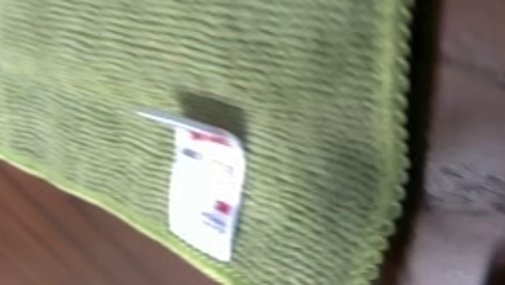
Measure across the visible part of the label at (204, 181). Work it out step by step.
True span: about 3.3 cm
Endpoints: (189, 119), (224, 261)
Span in pixels = sqrt((224 - 189)^2 + (261 - 119)^2) = 146 px
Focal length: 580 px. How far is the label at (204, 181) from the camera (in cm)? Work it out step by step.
Depth = focal length * true span / span in pixels = 580 * 3.3 / 146 = 13.1 cm
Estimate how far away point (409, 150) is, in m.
0.099
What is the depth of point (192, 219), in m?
0.138
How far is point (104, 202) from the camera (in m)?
0.164
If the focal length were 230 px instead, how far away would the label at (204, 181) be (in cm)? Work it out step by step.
Depth = focal length * true span / span in pixels = 230 * 3.3 / 146 = 5.2 cm
